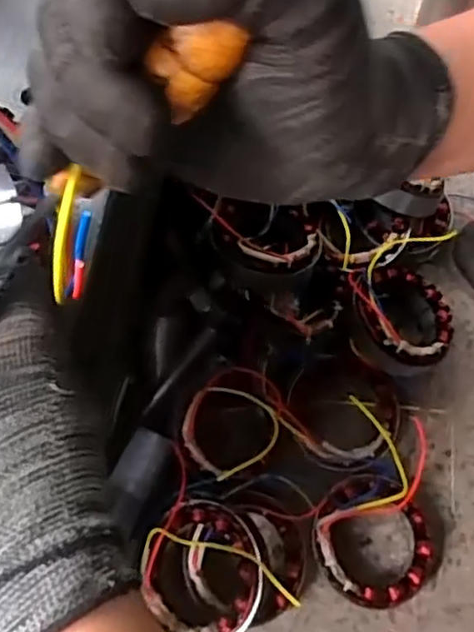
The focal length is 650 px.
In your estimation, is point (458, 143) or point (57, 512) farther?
point (458, 143)

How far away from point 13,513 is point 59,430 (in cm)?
2.8

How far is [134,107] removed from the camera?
0.624 feet

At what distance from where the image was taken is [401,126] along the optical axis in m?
0.23

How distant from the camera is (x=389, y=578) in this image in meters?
0.71

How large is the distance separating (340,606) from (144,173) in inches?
23.81

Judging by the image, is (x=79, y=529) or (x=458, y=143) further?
(x=458, y=143)

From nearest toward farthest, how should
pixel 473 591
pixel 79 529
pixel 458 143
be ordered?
pixel 79 529
pixel 458 143
pixel 473 591

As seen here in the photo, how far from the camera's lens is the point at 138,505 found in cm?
65.8

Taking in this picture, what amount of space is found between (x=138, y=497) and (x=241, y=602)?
0.13 m

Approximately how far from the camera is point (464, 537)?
0.72m

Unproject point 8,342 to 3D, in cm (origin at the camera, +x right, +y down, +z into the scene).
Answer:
(-8.5, 0.8, 25.0)

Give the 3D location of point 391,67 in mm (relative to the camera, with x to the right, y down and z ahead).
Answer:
(56, -90, 224)

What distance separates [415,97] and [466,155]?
0.05 meters

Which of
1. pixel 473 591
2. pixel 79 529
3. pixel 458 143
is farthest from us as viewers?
pixel 473 591

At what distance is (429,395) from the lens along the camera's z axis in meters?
0.76

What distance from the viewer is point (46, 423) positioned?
233 millimetres

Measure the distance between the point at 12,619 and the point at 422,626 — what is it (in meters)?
0.58

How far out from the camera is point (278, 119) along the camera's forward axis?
20.1cm

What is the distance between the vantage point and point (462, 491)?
733mm

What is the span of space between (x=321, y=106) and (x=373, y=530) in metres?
0.61

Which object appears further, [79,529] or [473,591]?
[473,591]

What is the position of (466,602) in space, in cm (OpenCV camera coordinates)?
(22.7, 27.5, 70.5)
